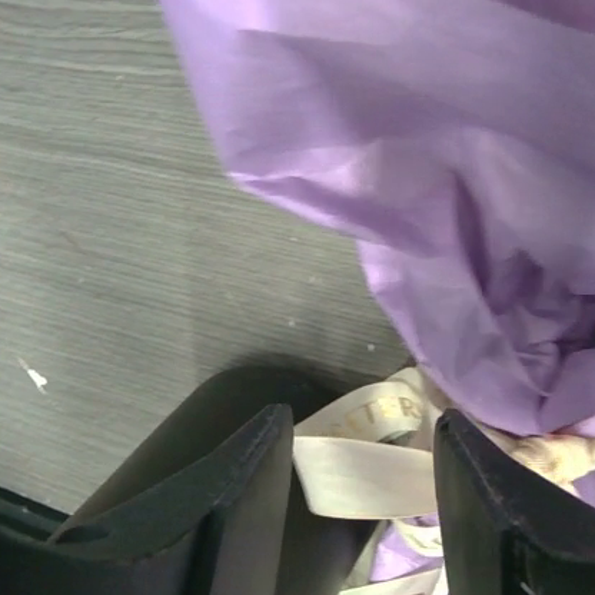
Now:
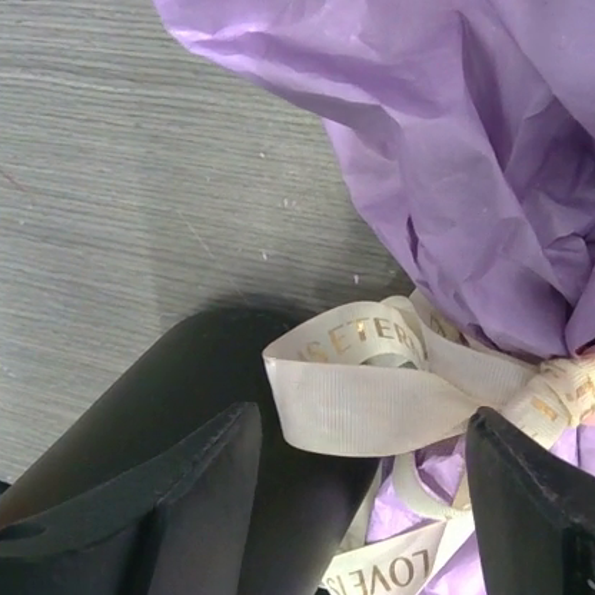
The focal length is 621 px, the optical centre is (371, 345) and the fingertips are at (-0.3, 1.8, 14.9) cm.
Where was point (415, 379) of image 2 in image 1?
[415, 456]
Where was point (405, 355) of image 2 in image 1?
[409, 428]
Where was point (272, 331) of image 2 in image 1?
[295, 392]
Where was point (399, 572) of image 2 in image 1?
out of view
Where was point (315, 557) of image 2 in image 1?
[324, 589]
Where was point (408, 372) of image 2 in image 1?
[410, 450]
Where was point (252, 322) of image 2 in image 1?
[278, 381]
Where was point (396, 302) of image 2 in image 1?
[406, 375]
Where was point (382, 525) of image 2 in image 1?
[384, 567]
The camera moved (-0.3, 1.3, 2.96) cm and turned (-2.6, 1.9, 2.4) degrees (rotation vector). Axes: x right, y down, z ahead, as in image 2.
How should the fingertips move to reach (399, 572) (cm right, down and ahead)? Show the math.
Match in image 1: out of view, so can't triangulate
Estimated depth ≈ 20.5 cm
Right of the camera = (x - centre x) · depth / focal length = (399 - 371) · 20.5 / 621 = 0.9 cm
Down from the camera = (y - centre y) · depth / focal length = (572 - 345) · 20.5 / 621 = 7.5 cm
From the fingertips = (right, down, depth) - fingertips = (0.9, 7.5, 20.5) - (-0.3, 1.8, 14.9) = (1.2, 5.7, 5.6) cm
Would the fingertips close on that exact spot? no
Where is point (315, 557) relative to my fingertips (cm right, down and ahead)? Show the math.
Match in image 1: (324, 589)
Lens distortion: small
Without the rotation = (324, 589) rotated by (2.6, -1.9, -2.4) degrees = (314, 560)
Parallax in y = 560 - 557 = 3 px, too small to triangulate
Estimated depth ≈ 18.5 cm
Right of the camera = (x - centre x) · depth / focal length = (315 - 371) · 18.5 / 621 = -1.7 cm
Down from the camera = (y - centre y) · depth / focal length = (557 - 345) · 18.5 / 621 = 6.3 cm
From the fingertips = (right, down, depth) - fingertips = (-1.7, 6.3, 18.5) - (-0.3, 1.8, 14.9) = (-1.4, 4.5, 3.6) cm
Would the fingertips close on that exact spot? no
